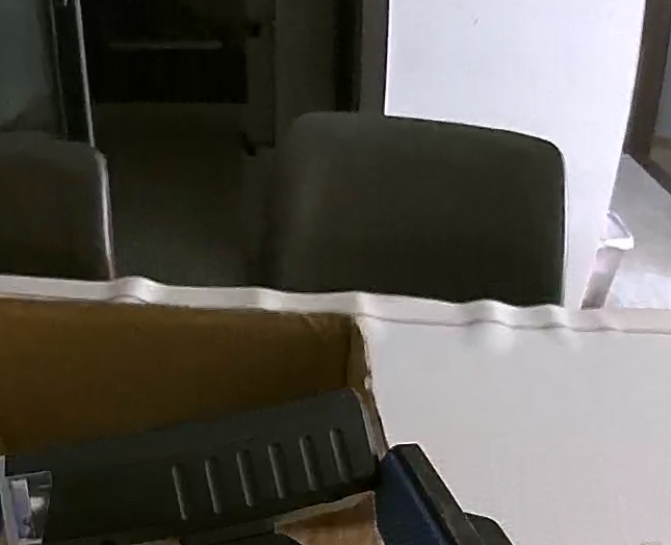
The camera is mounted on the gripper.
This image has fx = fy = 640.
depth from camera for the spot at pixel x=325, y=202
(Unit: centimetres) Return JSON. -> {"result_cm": 79.5}
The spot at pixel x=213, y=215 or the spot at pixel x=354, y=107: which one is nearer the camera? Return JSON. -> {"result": "spot at pixel x=354, y=107"}
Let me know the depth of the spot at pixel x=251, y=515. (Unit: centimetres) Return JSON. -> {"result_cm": 10.9}
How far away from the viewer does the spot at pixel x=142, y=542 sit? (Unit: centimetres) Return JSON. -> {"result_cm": 10.3}
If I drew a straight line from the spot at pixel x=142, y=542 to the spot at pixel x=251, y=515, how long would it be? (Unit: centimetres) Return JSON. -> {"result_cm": 2.0}
